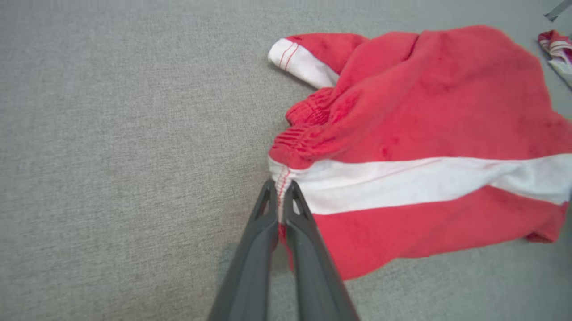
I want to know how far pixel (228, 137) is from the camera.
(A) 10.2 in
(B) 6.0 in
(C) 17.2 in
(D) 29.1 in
(B) 6.0 in
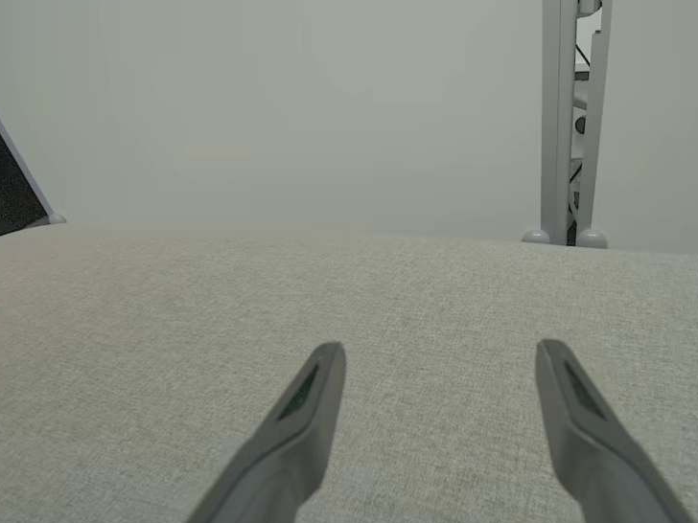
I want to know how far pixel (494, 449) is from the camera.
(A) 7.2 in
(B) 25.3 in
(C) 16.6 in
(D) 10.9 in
(A) 7.2 in
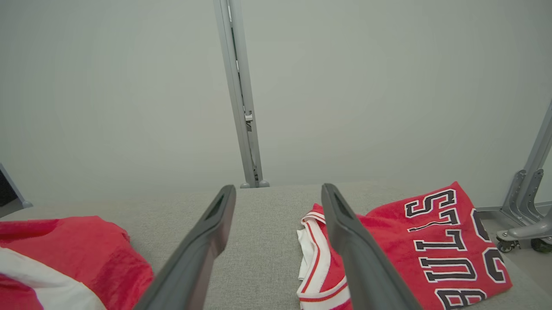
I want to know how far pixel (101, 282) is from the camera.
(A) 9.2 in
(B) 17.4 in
(A) 9.2 in
